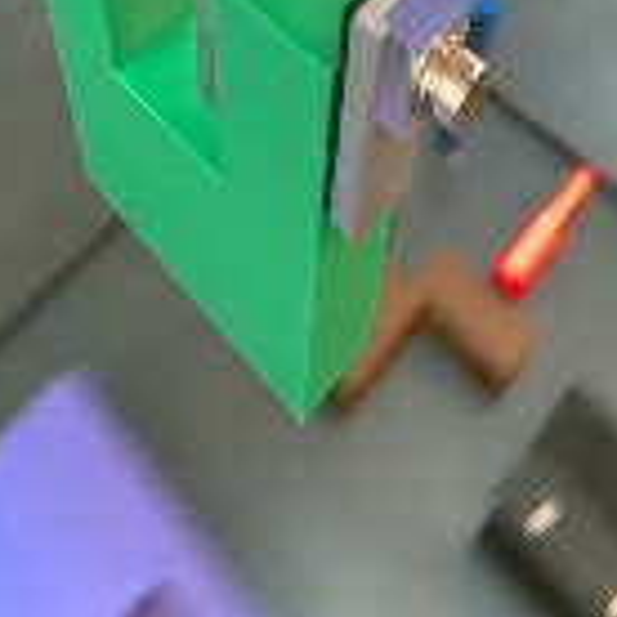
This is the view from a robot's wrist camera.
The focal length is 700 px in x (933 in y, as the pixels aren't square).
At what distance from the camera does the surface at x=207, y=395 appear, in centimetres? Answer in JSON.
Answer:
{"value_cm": 43.0}
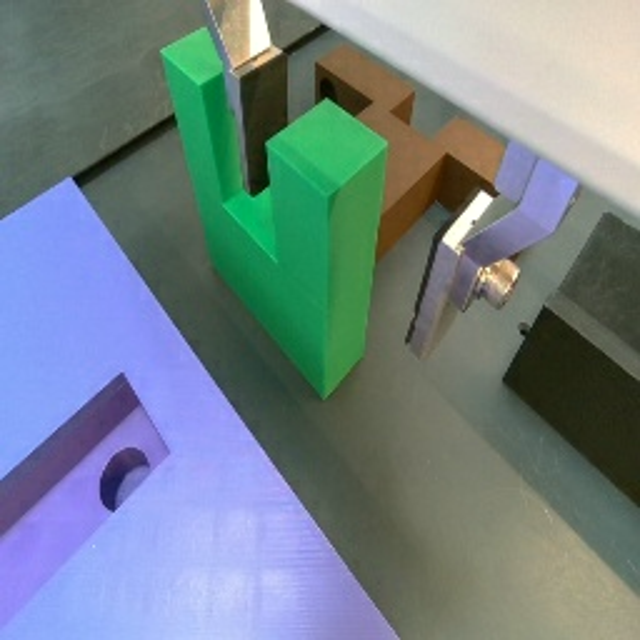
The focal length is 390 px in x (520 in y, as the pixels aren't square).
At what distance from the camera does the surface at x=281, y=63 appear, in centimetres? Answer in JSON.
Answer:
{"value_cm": 15.0}
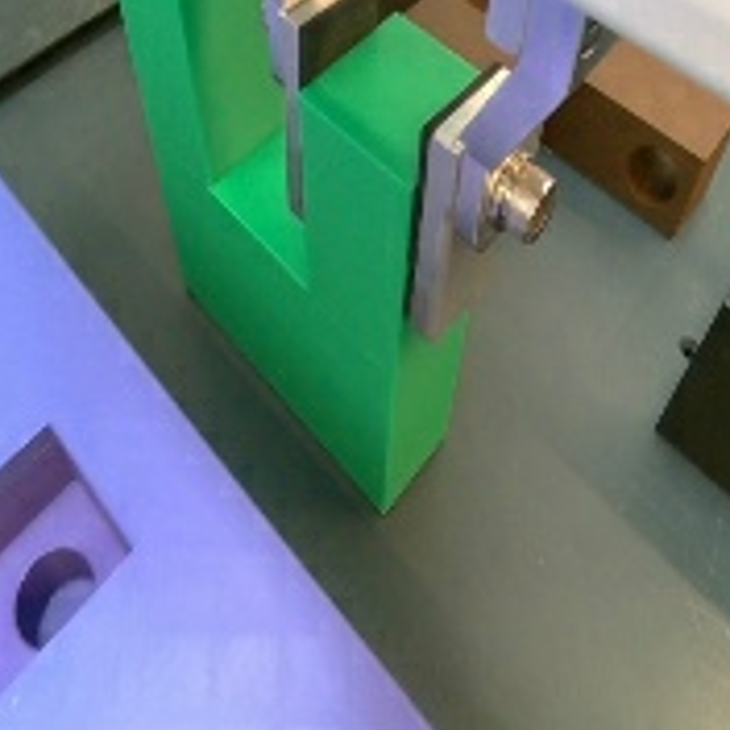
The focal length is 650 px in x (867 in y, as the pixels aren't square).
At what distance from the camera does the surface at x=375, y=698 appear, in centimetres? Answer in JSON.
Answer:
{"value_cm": 12.3}
